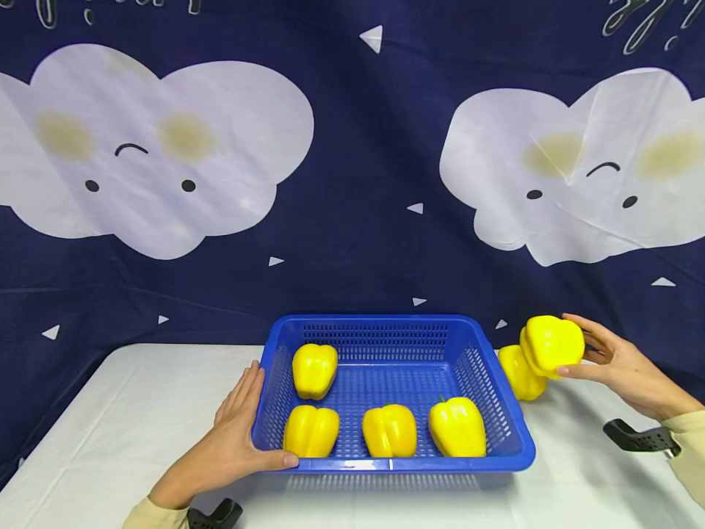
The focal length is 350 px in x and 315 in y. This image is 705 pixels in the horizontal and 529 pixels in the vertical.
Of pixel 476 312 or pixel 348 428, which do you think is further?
pixel 476 312

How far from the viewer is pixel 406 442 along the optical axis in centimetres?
45.5

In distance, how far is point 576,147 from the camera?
0.416m

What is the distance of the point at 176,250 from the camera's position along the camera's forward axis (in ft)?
1.740

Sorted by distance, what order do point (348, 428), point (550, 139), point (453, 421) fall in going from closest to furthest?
point (550, 139), point (453, 421), point (348, 428)

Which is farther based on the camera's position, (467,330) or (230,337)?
(230,337)

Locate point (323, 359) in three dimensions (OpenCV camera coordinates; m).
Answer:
(-0.048, 0.171, 0.560)

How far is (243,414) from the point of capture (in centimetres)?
41.8

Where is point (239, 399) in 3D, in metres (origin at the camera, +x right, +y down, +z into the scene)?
(-0.146, 0.194, 0.446)

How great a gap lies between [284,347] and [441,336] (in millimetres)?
272

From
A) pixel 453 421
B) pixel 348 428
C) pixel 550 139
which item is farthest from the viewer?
pixel 348 428

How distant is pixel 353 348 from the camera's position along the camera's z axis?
62.0cm

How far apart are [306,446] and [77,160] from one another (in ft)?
1.631

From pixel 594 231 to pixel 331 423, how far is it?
47.1 cm

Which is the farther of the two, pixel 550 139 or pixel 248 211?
pixel 248 211

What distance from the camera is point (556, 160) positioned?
0.424 m

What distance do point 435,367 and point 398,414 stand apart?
174 mm

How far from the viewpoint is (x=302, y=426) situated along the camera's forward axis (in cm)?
45.7

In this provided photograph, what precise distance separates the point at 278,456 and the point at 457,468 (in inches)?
7.85

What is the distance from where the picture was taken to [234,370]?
62.7cm

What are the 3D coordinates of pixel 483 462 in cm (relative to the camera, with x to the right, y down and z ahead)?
(14.8, 24.9, 39.2)

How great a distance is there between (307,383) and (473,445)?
0.249 m

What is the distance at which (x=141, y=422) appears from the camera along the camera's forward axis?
530 mm
